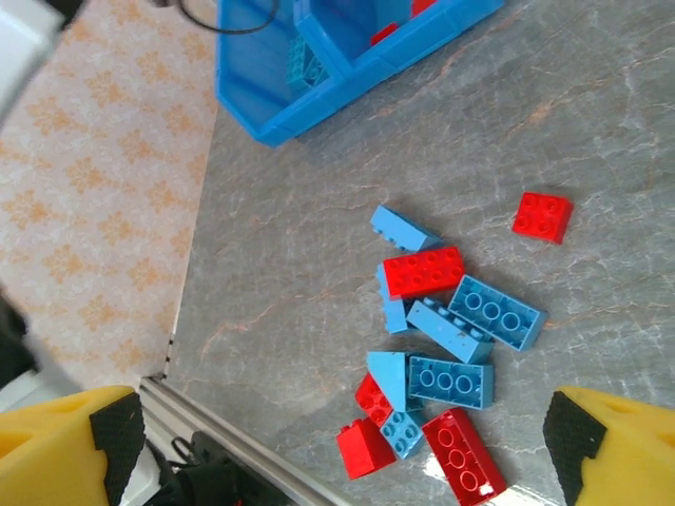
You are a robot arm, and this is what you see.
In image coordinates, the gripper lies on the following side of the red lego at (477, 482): left.
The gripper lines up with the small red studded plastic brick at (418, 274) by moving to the right.
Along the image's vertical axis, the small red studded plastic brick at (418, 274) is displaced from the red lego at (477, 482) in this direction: up.
